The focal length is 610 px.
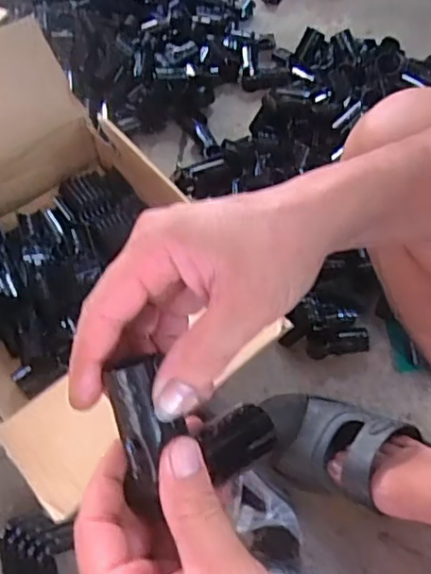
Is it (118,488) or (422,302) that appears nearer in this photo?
(118,488)

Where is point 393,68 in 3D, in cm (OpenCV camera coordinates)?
(24.9, -30.4, 81.1)

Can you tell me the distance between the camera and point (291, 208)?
300mm

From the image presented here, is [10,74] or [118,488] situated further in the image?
[10,74]

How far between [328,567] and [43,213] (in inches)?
22.51

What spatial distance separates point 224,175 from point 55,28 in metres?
0.411

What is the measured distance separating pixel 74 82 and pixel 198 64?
20.5 centimetres

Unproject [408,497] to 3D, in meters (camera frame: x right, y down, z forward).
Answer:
(0.204, 0.220, 0.621)

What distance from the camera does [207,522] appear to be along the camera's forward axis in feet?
0.895

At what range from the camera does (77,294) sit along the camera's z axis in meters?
0.815

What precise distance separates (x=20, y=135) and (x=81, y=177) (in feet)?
0.307

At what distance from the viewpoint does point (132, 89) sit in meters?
1.014

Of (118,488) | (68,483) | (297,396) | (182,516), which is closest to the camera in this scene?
(182,516)

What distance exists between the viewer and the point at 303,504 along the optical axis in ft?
2.321

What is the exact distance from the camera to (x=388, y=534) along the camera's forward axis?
687mm

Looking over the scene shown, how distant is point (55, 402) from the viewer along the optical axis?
0.671 metres

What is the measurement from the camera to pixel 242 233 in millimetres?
289

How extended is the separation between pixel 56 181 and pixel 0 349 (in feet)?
0.817

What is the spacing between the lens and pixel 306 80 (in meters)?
0.936

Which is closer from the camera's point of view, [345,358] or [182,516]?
[182,516]

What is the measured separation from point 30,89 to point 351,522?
26.79 inches

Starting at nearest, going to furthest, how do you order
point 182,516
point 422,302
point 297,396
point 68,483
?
point 182,516 < point 422,302 < point 68,483 < point 297,396

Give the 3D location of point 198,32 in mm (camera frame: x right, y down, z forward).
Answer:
(-27, -463, 1100)
